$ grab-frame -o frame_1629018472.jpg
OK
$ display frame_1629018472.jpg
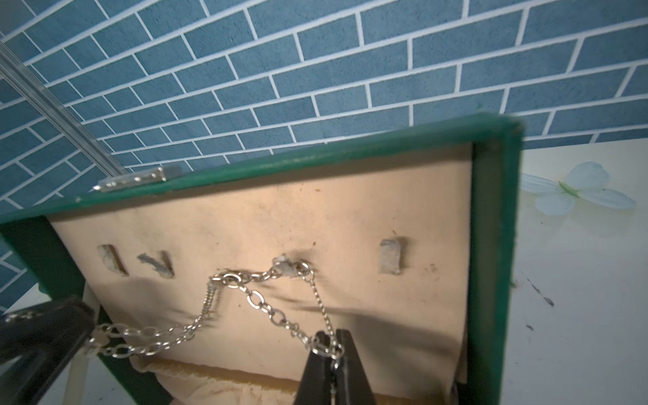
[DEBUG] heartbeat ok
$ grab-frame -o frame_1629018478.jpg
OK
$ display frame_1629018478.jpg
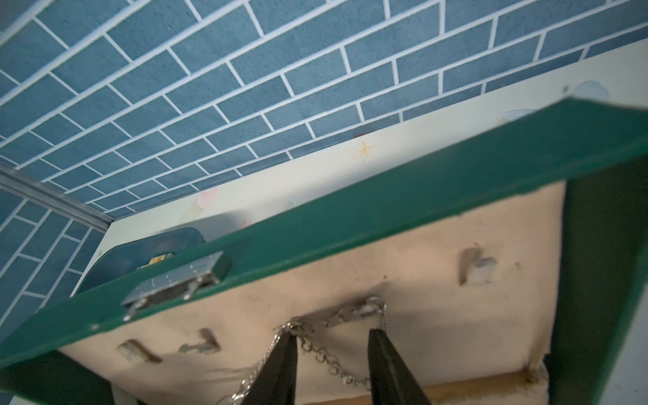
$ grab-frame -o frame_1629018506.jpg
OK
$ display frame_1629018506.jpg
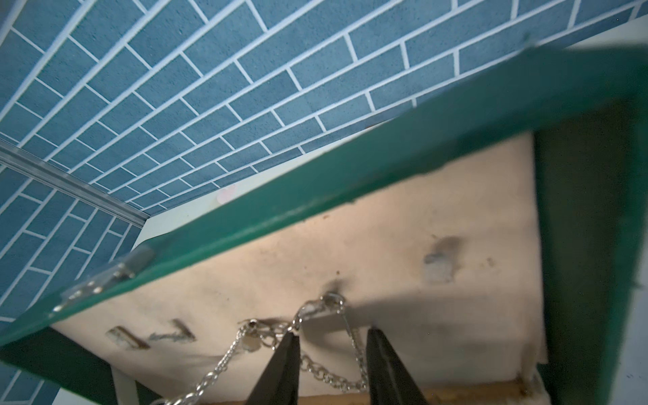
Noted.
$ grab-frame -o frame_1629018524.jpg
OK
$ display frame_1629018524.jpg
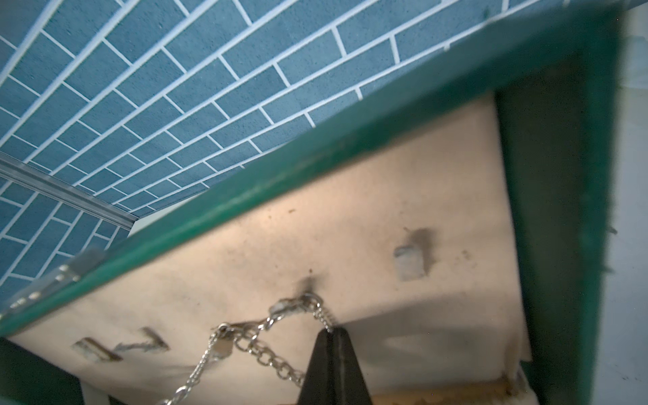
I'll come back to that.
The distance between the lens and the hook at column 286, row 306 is 8.0 cm.
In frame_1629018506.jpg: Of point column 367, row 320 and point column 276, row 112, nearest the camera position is point column 367, row 320.
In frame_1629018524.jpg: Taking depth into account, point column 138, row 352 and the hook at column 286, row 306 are 8.6 cm apart.
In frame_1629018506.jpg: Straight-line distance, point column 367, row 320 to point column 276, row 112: 37.3 cm.
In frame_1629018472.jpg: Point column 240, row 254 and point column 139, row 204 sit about 5.7 cm from each other.
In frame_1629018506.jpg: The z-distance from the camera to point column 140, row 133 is 43.6 cm.
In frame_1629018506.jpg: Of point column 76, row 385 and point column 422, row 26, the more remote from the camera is point column 422, row 26.
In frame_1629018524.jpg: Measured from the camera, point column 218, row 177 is 51.1 cm away.
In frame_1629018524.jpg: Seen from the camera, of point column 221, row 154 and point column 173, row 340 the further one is point column 221, row 154.
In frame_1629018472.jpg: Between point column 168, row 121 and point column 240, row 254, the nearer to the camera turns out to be point column 240, row 254.
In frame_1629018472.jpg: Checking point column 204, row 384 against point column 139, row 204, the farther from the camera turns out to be point column 204, row 384.
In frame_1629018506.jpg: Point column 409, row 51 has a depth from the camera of 30.7 cm.
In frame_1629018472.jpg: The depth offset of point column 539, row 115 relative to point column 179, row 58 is -6.4 cm.
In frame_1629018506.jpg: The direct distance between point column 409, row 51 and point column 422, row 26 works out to 2.8 cm.
